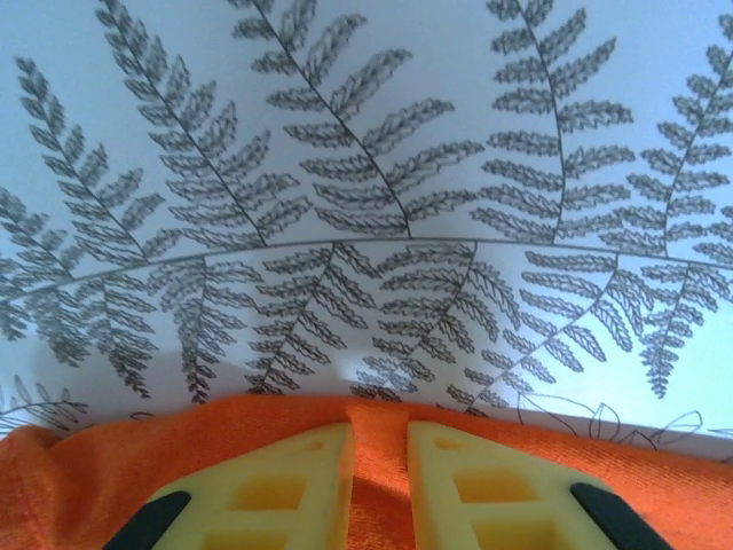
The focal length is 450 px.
The depth of the spot at (580,279) is 7.9 cm.
Measured point to point, the spot at (712,272) and the spot at (84,265) are 11.2 cm apart.
In camera coordinates, the spot at (638,379) has a depth of 8.8 cm.
Measured from the camera, the spot at (712,272) is 7.8 cm away.
